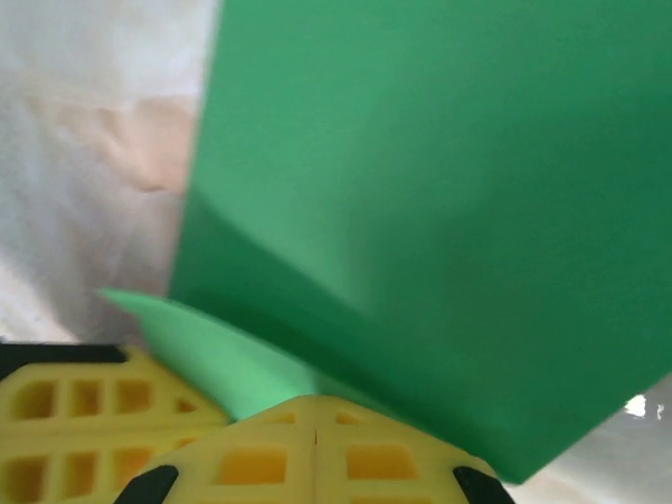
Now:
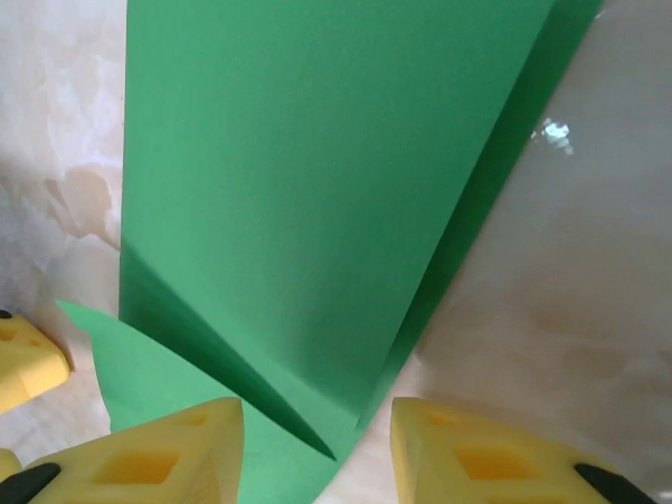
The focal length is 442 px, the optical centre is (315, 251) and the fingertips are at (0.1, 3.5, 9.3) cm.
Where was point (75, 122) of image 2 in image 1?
[161, 32]
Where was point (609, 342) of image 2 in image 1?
out of view
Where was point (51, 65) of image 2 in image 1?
out of view
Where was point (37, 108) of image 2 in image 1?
[100, 7]
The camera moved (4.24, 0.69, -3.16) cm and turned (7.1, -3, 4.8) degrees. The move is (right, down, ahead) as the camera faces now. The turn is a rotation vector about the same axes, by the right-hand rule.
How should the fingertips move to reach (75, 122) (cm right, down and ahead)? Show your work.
Same point in image 1: (161, 32)
Lens distortion: small
Without the rotation = (161, 32) rotated by (-7.1, 3, -4.8) degrees = (179, 111)
Shift in x = 179 - 75 = 104 px
Pixels from centre = 179 - 315 = -136 px
Depth = (focal length * move right - pixels from centre * move ahead) / shift = (442 * 4.24 - (-136) * (-3.16)) / 104 = (1874.08 - 429.76) / 104 = 1444.32 / 104 = 13.9 cm
Right of the camera = (x - centre x) * depth / focal length = (75 - 315) * 13.9 / 442 = -7.5 cm
Down from the camera = (y - centre y) * depth / focal length = (122 - 251) * 13.9 / 442 = -4.1 cm
From the fingertips = (right, down, depth) - fingertips = (-7.5, -4.1, 13.9) - (0.1, 3.5, 9.3) = (-7.6, -7.6, 4.6) cm
Between the fingers? no
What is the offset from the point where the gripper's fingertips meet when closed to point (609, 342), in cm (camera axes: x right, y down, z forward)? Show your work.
Same point in image 1: out of view, so can't triangulate
Depth: about 7.4 cm
Right of the camera = (x - centre x) * depth / focal length = (609 - 315) * 7.4 / 442 = 4.9 cm
Down from the camera = (y - centre y) * depth / focal length = (342 - 251) * 7.4 / 442 = 1.5 cm
From the fingertips = (right, down, depth) - fingertips = (4.9, 1.5, 7.4) - (0.1, 3.5, 9.3) = (4.8, -2.0, -1.9) cm
Between the fingers? no
